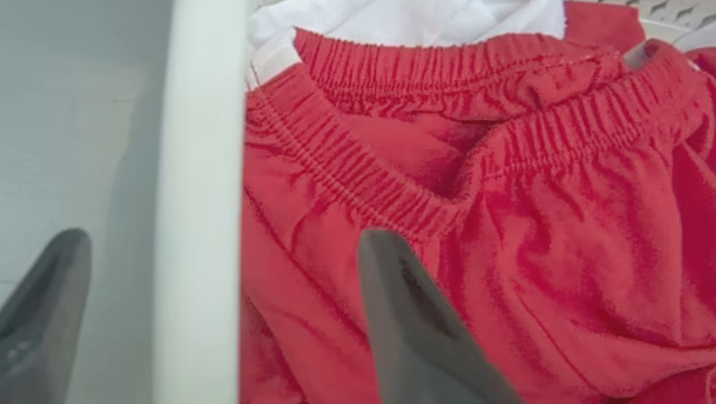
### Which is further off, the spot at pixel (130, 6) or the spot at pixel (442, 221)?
The spot at pixel (130, 6) sits farther back.

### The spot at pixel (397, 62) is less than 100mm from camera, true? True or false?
false

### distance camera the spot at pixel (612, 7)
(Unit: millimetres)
Roughly 264mm.

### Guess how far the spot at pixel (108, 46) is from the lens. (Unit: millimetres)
About 228mm from the camera.

